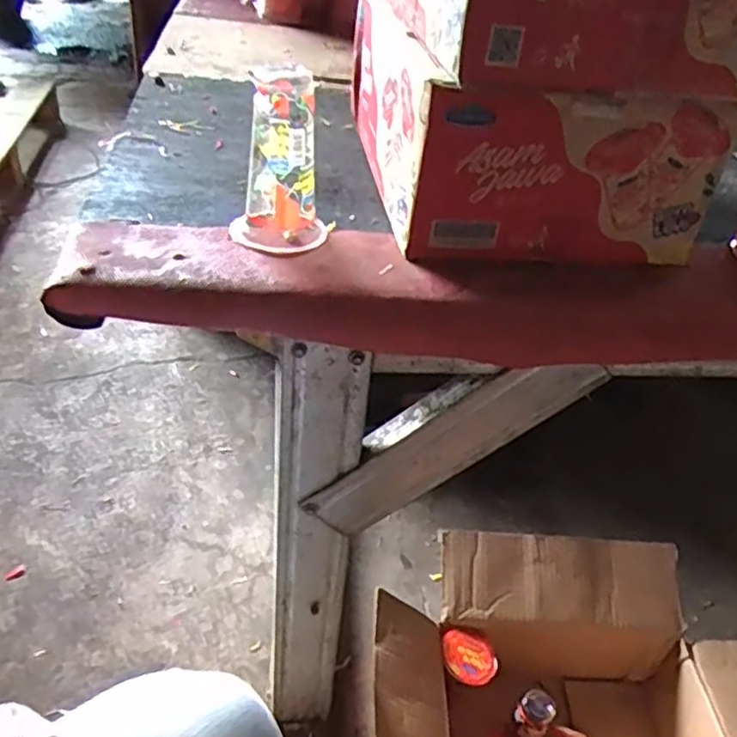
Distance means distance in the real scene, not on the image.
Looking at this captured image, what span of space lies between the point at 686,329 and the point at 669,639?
0.563m

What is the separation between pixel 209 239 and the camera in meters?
0.494

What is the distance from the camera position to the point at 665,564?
2.989 feet

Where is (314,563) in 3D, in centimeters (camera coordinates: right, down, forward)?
(-5.4, 19.6, 67.8)

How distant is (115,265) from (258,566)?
0.717 meters

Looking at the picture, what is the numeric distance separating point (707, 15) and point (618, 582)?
706mm

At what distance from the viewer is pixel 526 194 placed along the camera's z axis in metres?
0.479

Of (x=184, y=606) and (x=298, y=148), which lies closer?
(x=298, y=148)

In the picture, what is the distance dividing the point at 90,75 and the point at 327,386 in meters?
2.419

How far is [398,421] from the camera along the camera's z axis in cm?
61.1

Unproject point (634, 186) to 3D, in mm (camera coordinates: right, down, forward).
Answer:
(193, -132, 487)

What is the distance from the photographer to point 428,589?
103.7 cm

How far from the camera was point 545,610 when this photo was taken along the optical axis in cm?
87.3

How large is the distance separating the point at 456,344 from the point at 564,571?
518 mm

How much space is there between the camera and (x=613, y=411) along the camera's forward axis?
4.027 feet

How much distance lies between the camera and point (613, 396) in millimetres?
1241

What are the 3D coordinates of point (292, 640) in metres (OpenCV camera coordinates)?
(-0.086, 0.307, 0.758)

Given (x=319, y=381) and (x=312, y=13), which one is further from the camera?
(x=312, y=13)

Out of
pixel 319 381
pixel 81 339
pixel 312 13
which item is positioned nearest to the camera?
pixel 319 381

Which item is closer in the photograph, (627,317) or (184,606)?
(627,317)

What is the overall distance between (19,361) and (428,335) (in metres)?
1.088

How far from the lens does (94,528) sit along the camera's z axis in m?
1.072

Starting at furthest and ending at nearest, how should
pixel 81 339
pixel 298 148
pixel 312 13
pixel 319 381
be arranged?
pixel 81 339 → pixel 312 13 → pixel 319 381 → pixel 298 148
